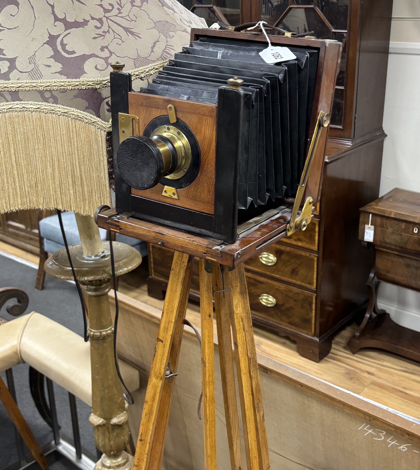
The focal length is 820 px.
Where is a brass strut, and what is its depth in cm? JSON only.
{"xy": [304, 179], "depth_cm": 136.5}
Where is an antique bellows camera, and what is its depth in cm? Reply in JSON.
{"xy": [223, 134], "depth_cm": 124.3}
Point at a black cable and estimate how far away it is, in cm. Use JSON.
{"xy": [116, 325], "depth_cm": 174.0}
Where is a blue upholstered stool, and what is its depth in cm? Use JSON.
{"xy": [71, 237], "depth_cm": 333.0}
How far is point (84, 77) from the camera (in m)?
1.334
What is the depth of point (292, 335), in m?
2.682
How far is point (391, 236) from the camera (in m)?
2.473
